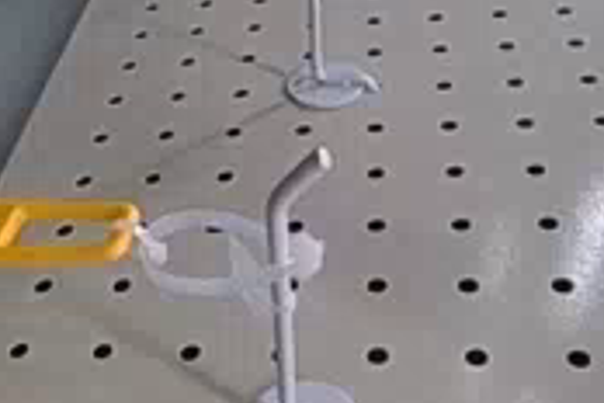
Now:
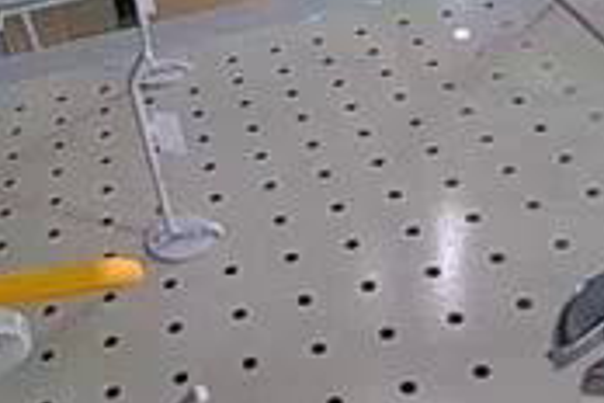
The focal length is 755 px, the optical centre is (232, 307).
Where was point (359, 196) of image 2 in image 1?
[544, 74]
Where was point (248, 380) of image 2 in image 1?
[370, 242]
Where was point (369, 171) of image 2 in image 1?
[562, 51]
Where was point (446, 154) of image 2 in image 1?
out of view
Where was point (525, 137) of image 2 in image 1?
out of view
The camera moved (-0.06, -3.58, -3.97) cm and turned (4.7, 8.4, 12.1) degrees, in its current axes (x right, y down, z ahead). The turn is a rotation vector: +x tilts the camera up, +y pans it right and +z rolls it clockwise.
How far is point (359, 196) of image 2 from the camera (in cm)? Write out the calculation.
Match in image 1: (544, 74)
Lens distortion: small
Corrected for the turn = (544, 74) rotated by (-4.7, -8.4, -12.1) degrees = (371, 104)
Shift in y = 104 - 196 = -92 px
Pixels from centre = 104 - 307 = -203 px
Depth = (focal length * move down - pixels from centre * move ahead) / shift = (755 * (-3.58) - (-203) * (-3.97)) / (-92) = (-2702.9 - 805.91) / (-92) = -3508.81 / (-92) = 38.1 cm
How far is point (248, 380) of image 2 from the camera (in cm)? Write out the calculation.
Match in image 1: (370, 242)
Lens distortion: small
Corrected for the turn = (370, 242) rotated by (-4.7, -8.4, -12.1) degrees = (248, 289)
Shift in y = 289 - 380 = -91 px
Pixels from centre = 289 - 307 = -18 px
Depth = (focal length * move down - pixels from centre * move ahead) / shift = (755 * (-3.58) - (-18) * (-3.97)) / (-91) = (-2702.9 - 71.46) / (-91) = -2774.36 / (-91) = 30.5 cm
